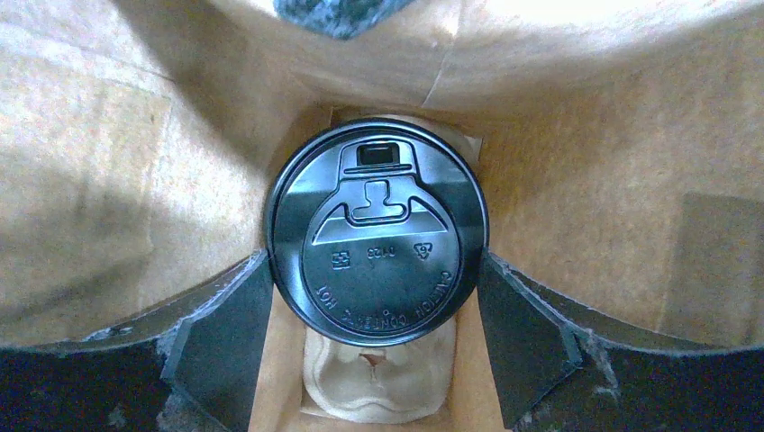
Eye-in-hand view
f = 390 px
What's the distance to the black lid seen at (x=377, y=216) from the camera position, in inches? About 5.1 inches from the camera.
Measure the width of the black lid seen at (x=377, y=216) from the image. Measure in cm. Something like 7.4 centimetres.
